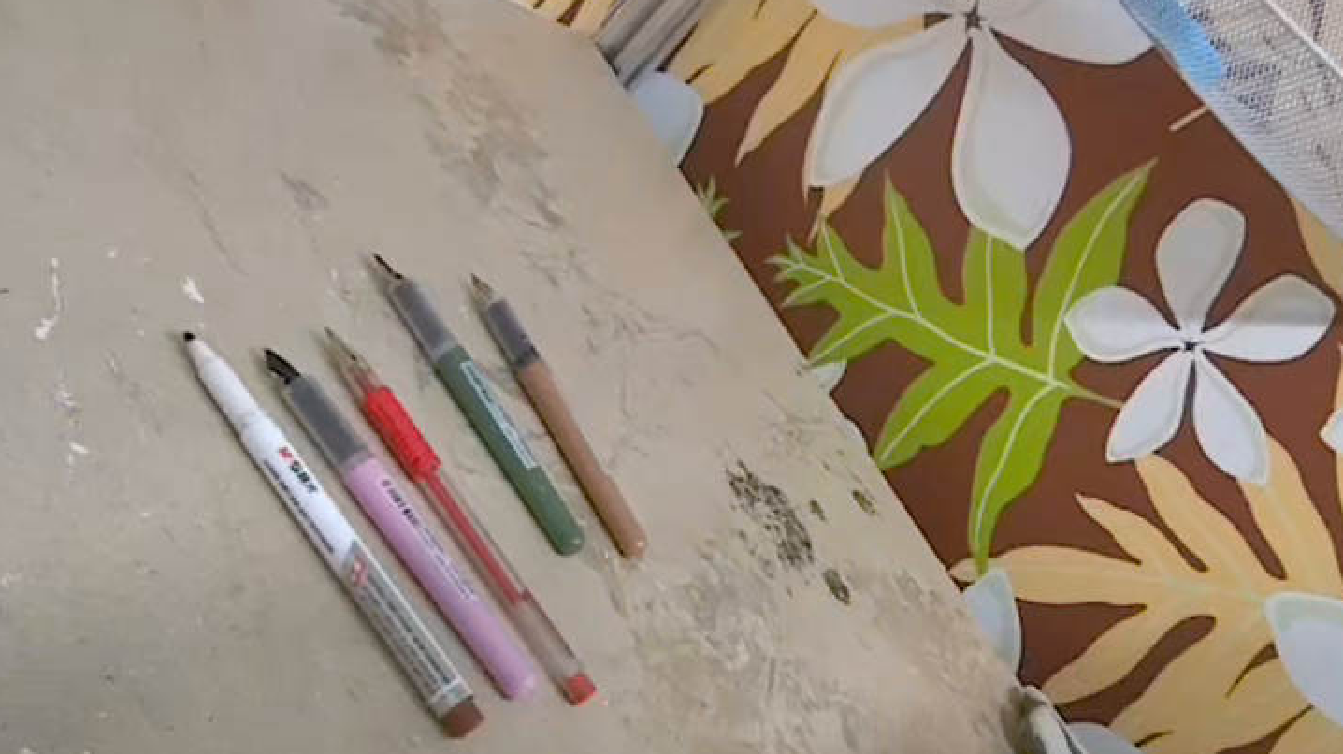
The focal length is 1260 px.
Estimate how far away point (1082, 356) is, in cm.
75.1
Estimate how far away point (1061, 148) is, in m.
0.75
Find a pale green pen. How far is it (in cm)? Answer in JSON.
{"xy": [455, 367], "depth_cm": 44.0}
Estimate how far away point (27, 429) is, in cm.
30.0
